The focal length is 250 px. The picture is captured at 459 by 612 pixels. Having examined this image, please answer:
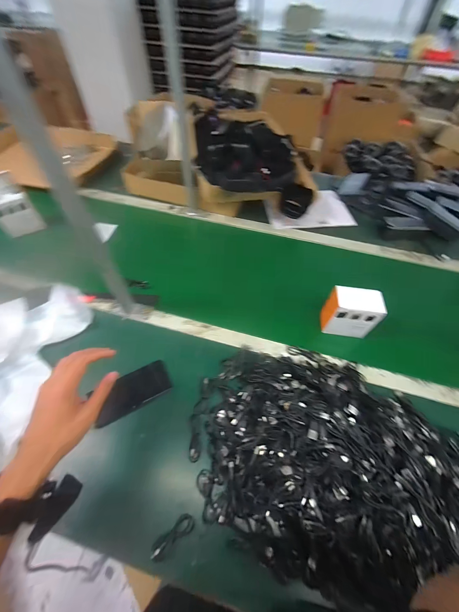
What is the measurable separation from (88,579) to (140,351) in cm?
77.4

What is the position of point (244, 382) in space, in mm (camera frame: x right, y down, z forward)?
(31, 161, 521)

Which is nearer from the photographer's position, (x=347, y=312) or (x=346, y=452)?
(x=346, y=452)

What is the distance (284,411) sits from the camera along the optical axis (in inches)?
16.82

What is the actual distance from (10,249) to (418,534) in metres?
1.151

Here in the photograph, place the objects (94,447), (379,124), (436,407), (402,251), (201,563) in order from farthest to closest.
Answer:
(379,124), (402,251), (436,407), (94,447), (201,563)

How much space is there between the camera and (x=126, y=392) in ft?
1.584

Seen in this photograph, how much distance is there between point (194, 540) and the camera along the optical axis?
0.381 m

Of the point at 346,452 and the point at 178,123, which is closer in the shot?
the point at 346,452

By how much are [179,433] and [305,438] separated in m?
0.268

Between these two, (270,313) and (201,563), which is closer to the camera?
(201,563)

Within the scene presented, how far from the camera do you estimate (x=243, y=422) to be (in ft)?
1.498

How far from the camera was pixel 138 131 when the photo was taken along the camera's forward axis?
78.5cm

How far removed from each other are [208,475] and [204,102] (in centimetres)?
223.1

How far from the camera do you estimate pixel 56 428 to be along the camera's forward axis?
0.980 ft

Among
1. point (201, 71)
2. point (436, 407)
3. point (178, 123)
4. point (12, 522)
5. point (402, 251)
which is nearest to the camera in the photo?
point (12, 522)

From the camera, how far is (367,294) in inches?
21.56

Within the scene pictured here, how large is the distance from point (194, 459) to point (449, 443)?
46.5 cm

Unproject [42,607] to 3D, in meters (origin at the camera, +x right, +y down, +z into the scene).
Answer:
(-0.539, 0.868, 0.711)

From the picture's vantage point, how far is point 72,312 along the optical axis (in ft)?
1.849

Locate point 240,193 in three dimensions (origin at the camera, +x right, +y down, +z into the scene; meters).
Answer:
(0.033, -0.345, 0.758)

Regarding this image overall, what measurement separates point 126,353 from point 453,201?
115.3 centimetres

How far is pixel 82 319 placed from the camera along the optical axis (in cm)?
57.4
